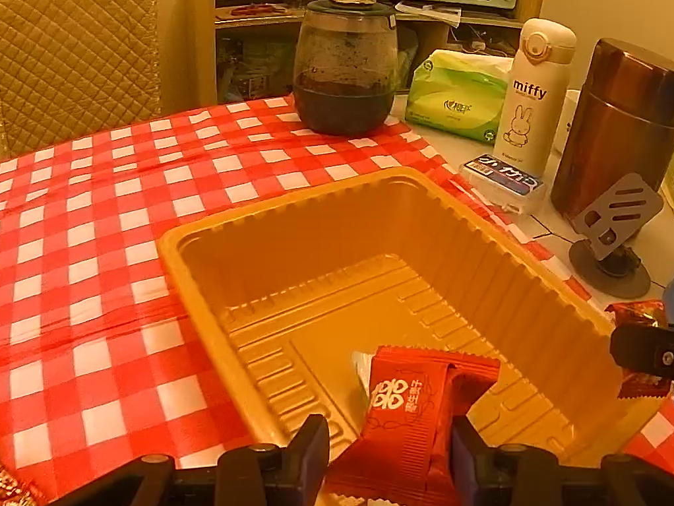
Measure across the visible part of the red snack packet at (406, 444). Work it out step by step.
Physical size ≈ 4.9 cm
Edges: (392, 501), (431, 351)
Size in the image = √((431 − 392)² + (501 − 351)²) = 155 px
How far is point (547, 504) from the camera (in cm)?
7.7
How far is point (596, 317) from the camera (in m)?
0.287
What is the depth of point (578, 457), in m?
0.220
